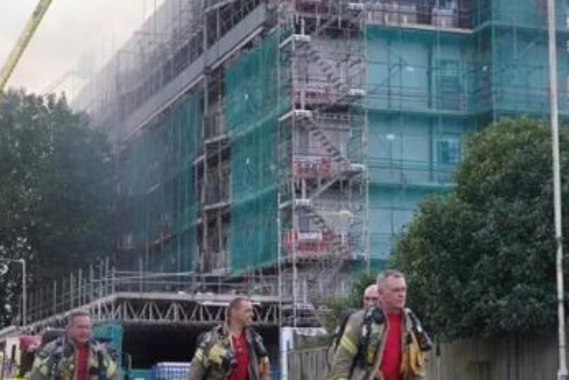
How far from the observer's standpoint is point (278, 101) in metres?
53.4

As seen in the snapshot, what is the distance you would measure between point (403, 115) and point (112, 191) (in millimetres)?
22479

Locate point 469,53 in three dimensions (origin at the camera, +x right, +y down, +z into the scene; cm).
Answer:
(773, -570, 5628)

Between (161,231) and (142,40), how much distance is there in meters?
13.8

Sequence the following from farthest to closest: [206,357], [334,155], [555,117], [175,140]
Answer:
[175,140] → [334,155] → [555,117] → [206,357]

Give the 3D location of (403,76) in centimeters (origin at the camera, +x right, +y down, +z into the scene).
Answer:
(490, -466, 5535)

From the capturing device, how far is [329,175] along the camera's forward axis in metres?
52.0

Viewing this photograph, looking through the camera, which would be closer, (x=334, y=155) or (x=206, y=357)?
(x=206, y=357)

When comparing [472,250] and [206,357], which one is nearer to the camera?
[206,357]

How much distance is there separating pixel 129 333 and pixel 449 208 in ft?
95.6

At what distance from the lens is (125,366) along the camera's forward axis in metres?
42.4

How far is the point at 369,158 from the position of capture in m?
53.5

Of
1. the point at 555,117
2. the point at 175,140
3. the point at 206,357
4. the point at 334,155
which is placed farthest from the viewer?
the point at 175,140

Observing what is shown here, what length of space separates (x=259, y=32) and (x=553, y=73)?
3343 centimetres

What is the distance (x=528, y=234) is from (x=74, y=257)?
147ft

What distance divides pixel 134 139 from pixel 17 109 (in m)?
6.88

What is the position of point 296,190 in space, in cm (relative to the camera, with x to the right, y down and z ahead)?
(48, 0, 5213)

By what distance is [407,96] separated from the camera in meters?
54.9

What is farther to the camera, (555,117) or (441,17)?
(441,17)

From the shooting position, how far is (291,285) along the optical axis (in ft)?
168

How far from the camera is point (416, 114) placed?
5453 centimetres

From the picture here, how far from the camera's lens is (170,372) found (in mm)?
43879

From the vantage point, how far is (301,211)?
170ft
